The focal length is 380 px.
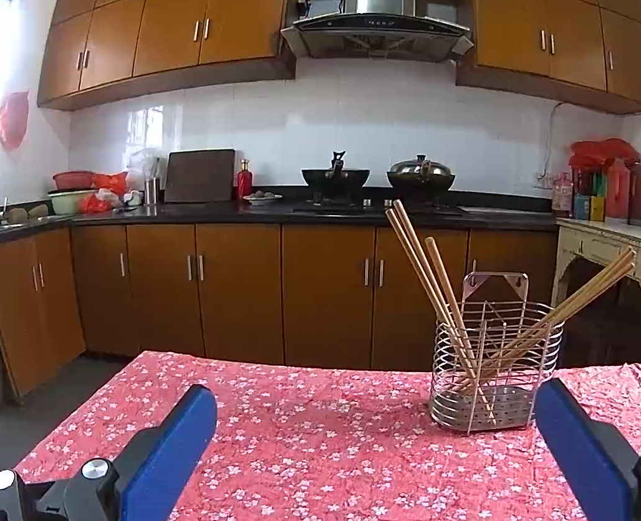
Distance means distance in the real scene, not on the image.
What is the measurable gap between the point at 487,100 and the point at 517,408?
73.78 inches

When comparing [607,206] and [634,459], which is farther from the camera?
[607,206]

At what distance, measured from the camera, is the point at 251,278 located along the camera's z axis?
1540 mm

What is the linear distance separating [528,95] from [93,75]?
7.790 ft

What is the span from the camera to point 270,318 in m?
1.567

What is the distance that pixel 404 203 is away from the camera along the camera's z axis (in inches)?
64.80

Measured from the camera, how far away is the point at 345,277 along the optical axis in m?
1.497

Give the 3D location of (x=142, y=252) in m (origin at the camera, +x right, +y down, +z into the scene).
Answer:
(-0.791, -0.042, 1.575)

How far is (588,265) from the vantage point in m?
1.239

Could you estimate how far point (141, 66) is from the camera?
1.616m

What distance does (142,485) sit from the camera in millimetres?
70

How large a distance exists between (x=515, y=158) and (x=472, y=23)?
0.772m

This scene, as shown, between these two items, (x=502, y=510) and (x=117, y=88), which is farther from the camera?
(x=117, y=88)

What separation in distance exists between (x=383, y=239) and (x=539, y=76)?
3.578 feet

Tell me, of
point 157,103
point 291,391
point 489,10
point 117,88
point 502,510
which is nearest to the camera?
point 502,510

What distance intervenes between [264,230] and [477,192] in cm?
114.5

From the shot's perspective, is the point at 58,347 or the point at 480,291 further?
the point at 58,347

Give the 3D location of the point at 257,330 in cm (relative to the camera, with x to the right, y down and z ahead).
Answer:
(-26.9, 29.0, 158.5)

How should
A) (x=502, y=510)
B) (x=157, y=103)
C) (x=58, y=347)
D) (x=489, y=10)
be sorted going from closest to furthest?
1. (x=502, y=510)
2. (x=489, y=10)
3. (x=58, y=347)
4. (x=157, y=103)

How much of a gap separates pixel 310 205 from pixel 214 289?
545mm

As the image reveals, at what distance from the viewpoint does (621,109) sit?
5.079 feet

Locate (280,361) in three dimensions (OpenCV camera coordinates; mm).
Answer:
(-176, 429, 1605)

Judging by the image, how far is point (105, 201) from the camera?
1.886 m
